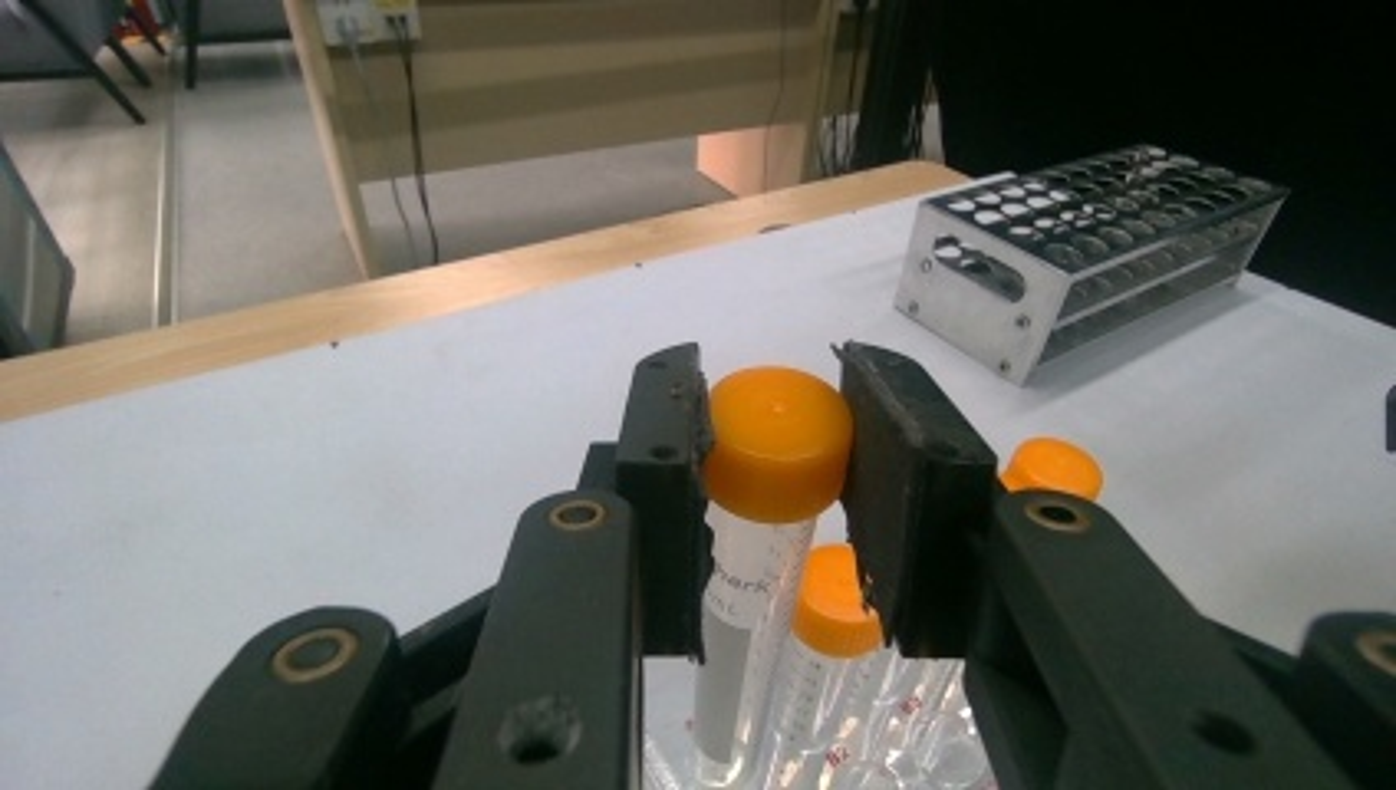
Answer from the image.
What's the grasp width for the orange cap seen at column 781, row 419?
About 2 cm, judging by the image.
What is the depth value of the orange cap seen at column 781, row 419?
10 cm.
